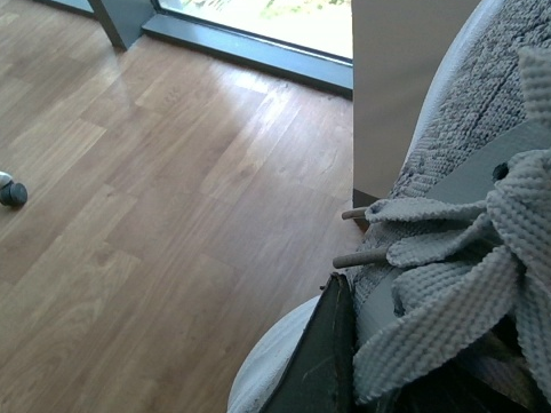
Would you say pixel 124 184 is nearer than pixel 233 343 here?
No

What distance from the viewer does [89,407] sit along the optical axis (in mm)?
846

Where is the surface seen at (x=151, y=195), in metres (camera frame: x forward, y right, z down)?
(1.089, -0.288, -0.027)

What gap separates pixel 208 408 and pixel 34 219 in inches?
24.73

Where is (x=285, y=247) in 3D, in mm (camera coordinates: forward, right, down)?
(949, 21, 85)

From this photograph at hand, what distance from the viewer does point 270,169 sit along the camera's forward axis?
107.1cm

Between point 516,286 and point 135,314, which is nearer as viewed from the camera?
point 516,286

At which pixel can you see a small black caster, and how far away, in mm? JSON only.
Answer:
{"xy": [13, 195], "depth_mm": 1117}

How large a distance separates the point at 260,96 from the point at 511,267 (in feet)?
3.91

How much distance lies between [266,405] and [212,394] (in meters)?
0.82

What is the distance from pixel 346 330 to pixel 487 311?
2.3 cm

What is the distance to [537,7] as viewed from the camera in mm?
99

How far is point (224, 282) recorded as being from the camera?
93.0 centimetres

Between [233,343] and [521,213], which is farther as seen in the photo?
[233,343]

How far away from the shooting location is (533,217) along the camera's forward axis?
0.06m

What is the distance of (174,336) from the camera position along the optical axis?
2.911ft

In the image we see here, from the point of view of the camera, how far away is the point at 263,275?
3.026 feet

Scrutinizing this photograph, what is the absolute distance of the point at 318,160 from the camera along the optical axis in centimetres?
106.3

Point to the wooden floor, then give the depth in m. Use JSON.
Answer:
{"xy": [117, 254], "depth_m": 1.014}
